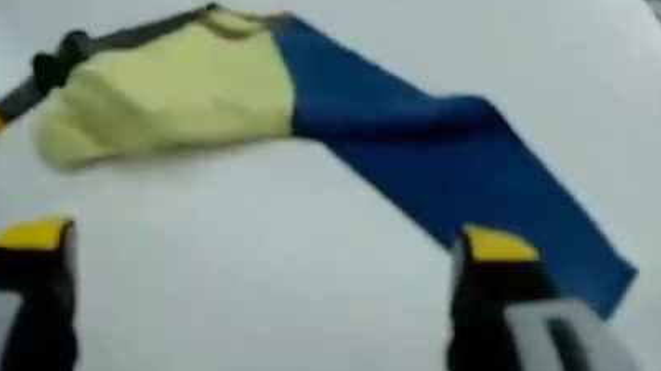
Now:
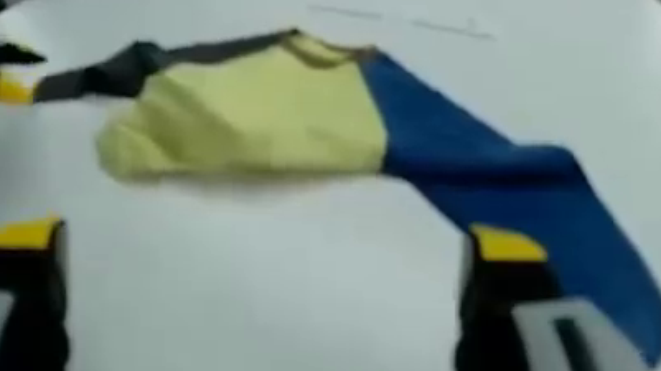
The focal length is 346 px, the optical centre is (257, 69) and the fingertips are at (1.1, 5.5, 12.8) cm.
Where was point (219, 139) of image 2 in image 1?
[138, 120]
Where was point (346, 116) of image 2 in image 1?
[258, 84]
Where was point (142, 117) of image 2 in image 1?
[67, 109]
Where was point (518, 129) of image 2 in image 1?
[434, 81]
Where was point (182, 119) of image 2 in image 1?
[103, 106]
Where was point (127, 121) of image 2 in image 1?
[55, 114]
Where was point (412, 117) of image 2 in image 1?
[322, 79]
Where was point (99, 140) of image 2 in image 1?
[37, 135]
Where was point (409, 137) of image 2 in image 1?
[317, 98]
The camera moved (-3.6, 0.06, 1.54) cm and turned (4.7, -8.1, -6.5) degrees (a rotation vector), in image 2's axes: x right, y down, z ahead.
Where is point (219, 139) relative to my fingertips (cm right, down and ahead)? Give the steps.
Same point in image 1: (138, 120)
Lens distortion: too large to triangulate
Depth ≈ 26.5 cm
Right of the camera = (x - centre x) · depth / focal length = (219 - 257) · 26.5 / 346 = -2.9 cm
Down from the camera = (y - centre y) · depth / focal length = (139 - 69) · 26.5 / 346 = 5.4 cm
From the fingertips = (right, down, depth) - fingertips = (-2.9, 5.4, 26.5) - (1.1, 5.5, 12.8) = (-4.0, -0.1, 13.7) cm
Would closing now pinch that exact spot? no
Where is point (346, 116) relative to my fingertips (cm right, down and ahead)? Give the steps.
Same point in image 1: (258, 84)
Lens distortion: small
Corrected for the turn = (258, 84) rotated by (-4.7, 8.1, 6.5) degrees = (304, 116)
Parallax in x = 304 - 346 = -42 px
Pixels from centre = 304 - 257 = 47 px
Depth = (focal length · move right - pixels from centre · move ahead) / parallax = (346 · (-3.6) - 47 · 1.54) / (-42) = (-1245.6 - 72.38) / (-42) = -1317.98 / (-42) = 31.4 cm
Right of the camera ≈ 8.4 cm
Down from the camera ≈ 4.4 cm
From the fingertips = (right, down, depth) - fingertips = (8.4, 4.4, 31.4) - (1.1, 5.5, 12.8) = (7.3, -1.1, 18.6) cm
Would closing now pinch that exact spot? no
